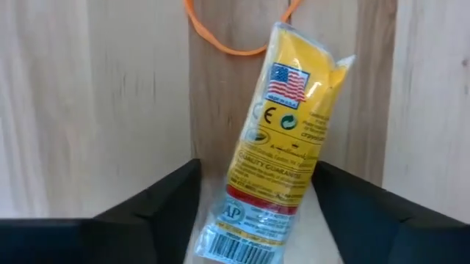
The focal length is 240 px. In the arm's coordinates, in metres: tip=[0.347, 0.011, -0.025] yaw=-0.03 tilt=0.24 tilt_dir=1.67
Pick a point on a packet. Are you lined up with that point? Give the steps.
Packet: pixel (283, 139)
Spot straight below the gripper: (258, 175)
Error right in the picture ≈ 0.007 m
Error up in the picture ≈ 0.019 m
Picture right, in the arm's axes = (cos(yaw), sin(yaw)) = (cos(-0.03), sin(-0.03)) = (1.000, -0.030)
Picture up, in the arm's axes = (-sin(yaw), cos(yaw)) = (0.030, 1.000)
Move = error right * picture right + error up * picture up = 0.007 * (1.000, -0.030) + 0.019 * (0.030, 1.000) = (0.008, 0.019) m
Goal = tip + move = (0.347, 0.011) + (0.008, 0.019) = (0.355, 0.030) m
Distance to move = sqrt(0.008^2 + 0.019^2) = 0.021 m
Lined up (within 0.02 m)? 0.021 >= 0.02, so no
